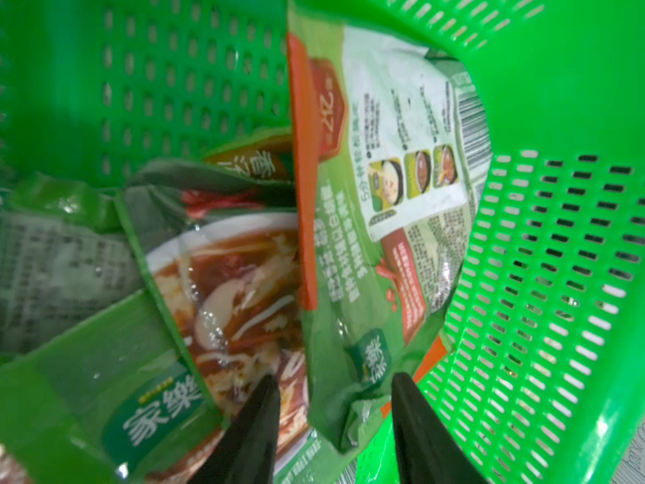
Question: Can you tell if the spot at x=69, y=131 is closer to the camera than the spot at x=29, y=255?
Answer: No

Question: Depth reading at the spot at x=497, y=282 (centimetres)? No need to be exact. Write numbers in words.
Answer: Fifteen centimetres

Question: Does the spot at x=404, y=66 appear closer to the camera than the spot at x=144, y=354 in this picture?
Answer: No

